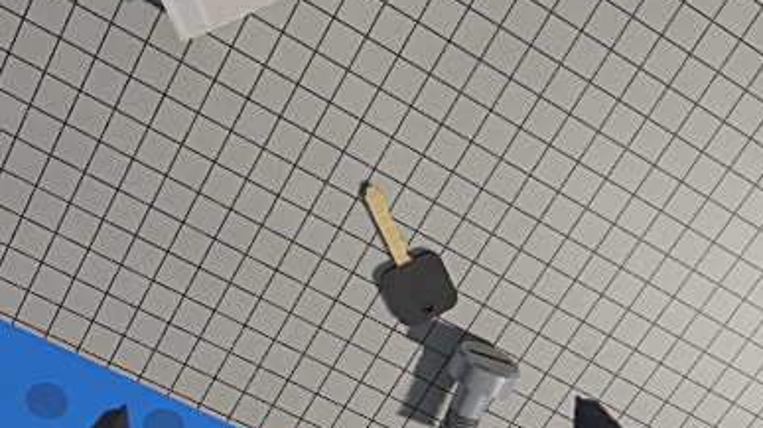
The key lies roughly 0.137 m from the fingertips.
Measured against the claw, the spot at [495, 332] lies right.
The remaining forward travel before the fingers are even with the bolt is 0.115 m.
